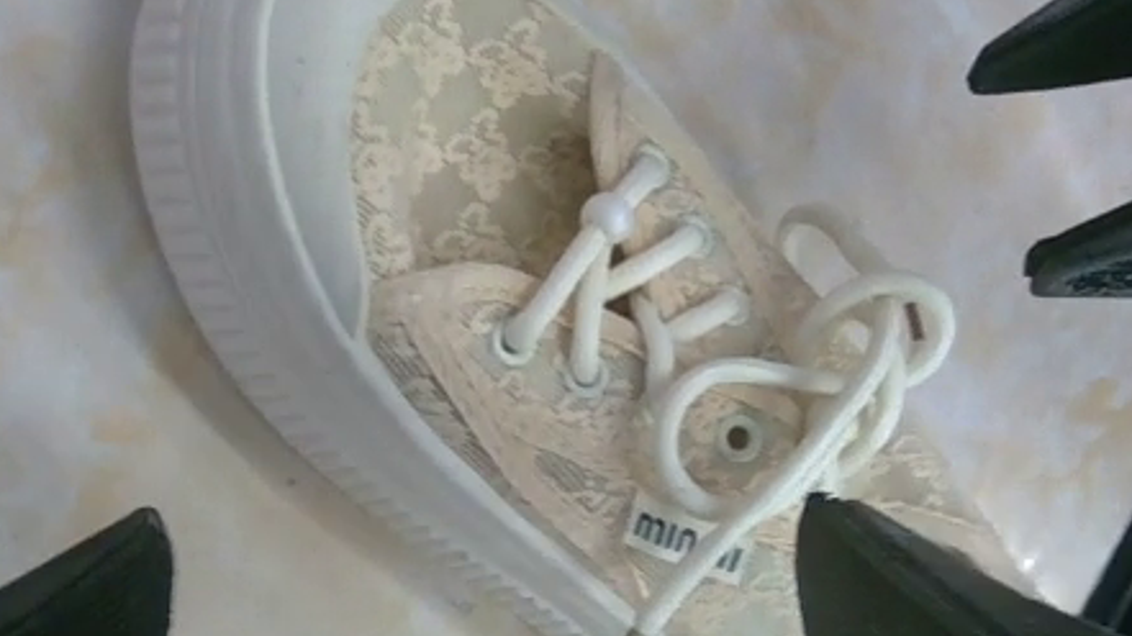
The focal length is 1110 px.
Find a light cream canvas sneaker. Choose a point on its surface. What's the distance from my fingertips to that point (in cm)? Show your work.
Where the fingertips would meet: pixel (498, 529), depth ≈ 14.9 cm
Light cream canvas sneaker: pixel (514, 321), depth ≈ 19.9 cm
Forward = object depth - fingertip depth = 19.9 - 14.9 = 5.0 cm
Right of the fingertips ≈ 0.3 cm
Down from the fingertips ≈ -3.1 cm
Straight-line distance = sqrt(forward^2 + right^2 + down^2) = sqrt(5.0^2 + 0.3^2 + (-3.1)^2) = 5.9 cm
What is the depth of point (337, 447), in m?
0.212
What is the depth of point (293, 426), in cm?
21.7
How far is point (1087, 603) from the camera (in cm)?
37.1
